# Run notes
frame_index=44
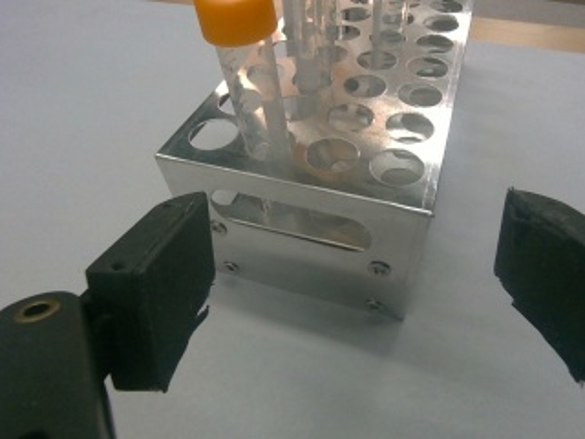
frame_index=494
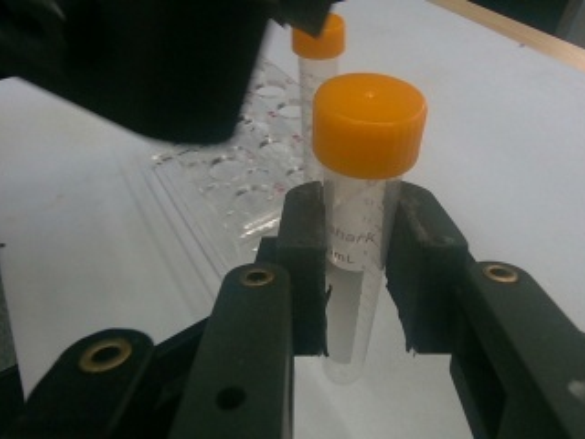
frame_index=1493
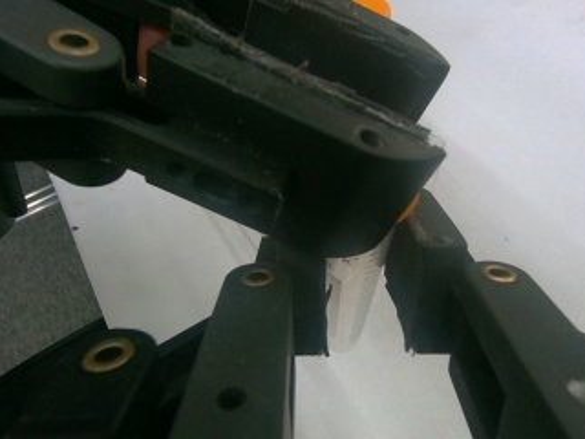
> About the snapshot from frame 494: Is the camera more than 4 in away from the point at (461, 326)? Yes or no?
No
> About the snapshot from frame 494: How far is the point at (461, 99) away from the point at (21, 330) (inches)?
About 13.7 in
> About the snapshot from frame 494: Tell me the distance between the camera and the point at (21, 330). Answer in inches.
About 8.1 in
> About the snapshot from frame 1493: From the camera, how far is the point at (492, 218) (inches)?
About 9.1 in
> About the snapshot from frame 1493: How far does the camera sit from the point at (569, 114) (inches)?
About 10.8 in
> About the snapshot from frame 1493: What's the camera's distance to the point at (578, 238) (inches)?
About 8.5 in
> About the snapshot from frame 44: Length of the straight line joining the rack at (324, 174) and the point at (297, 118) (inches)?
About 1.4 in
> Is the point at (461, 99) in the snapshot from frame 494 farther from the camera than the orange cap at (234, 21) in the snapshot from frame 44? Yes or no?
Yes
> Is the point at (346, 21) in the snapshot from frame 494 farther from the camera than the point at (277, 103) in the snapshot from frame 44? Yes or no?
Yes
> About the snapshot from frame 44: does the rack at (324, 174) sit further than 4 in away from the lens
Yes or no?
Yes
